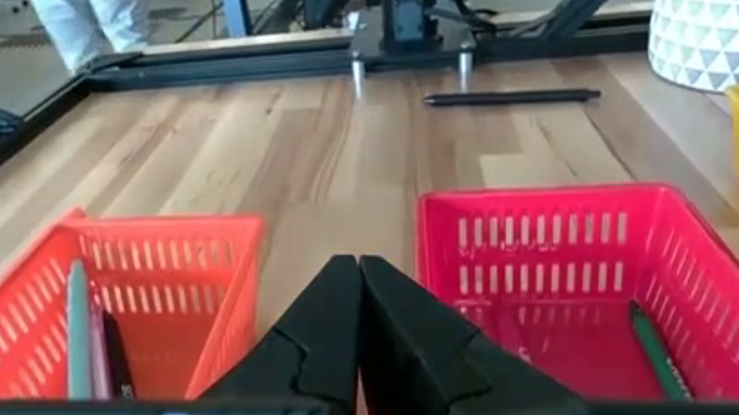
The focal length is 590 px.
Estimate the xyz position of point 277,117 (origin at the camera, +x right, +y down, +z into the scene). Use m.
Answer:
(-0.085, -0.082, 0.532)

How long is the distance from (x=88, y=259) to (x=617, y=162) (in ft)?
1.09

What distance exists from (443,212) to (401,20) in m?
0.36

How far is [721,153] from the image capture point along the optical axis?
1.337 ft

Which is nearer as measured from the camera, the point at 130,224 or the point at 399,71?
the point at 130,224

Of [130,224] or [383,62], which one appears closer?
[130,224]

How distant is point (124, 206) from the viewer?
0.41 meters

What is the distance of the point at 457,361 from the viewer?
68mm

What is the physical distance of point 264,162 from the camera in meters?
0.45

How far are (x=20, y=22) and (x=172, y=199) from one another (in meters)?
5.49

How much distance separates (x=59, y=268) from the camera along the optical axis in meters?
0.28

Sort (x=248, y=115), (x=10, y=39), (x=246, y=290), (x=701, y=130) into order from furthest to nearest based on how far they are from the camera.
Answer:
(x=10, y=39) > (x=248, y=115) > (x=701, y=130) > (x=246, y=290)

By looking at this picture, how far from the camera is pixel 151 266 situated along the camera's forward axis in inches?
11.32

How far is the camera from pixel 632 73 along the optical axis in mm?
543

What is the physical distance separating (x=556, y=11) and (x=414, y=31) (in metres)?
0.14

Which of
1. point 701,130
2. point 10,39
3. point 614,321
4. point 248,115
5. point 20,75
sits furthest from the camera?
point 10,39

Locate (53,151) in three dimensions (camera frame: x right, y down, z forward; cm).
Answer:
(-28.6, -5.0, 50.5)

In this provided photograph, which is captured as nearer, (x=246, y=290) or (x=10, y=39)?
(x=246, y=290)

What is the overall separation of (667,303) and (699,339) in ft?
0.09

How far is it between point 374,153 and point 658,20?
0.27 m

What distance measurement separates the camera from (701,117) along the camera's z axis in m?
0.46

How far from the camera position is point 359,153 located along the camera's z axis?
454 mm

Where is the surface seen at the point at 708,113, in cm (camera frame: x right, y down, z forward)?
(25.1, -7.0, 46.0)
